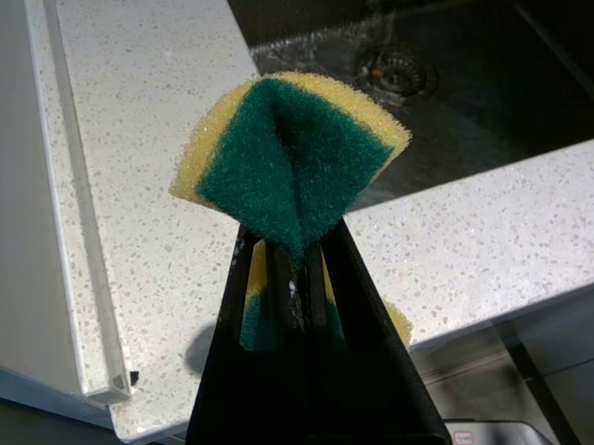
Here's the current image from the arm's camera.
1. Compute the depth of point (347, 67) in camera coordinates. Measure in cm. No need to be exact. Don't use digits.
Seventy-three centimetres
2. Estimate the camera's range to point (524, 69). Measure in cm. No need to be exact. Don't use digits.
Seventy-four centimetres
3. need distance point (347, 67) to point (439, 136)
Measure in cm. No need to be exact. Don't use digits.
Seventeen centimetres
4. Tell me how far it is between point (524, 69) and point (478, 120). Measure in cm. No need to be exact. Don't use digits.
Thirteen centimetres
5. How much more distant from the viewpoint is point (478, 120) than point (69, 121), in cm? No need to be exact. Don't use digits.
Thirty-five centimetres
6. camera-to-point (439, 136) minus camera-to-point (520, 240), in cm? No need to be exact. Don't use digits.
Thirty-two centimetres
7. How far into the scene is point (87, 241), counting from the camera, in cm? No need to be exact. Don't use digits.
Twenty-nine centimetres
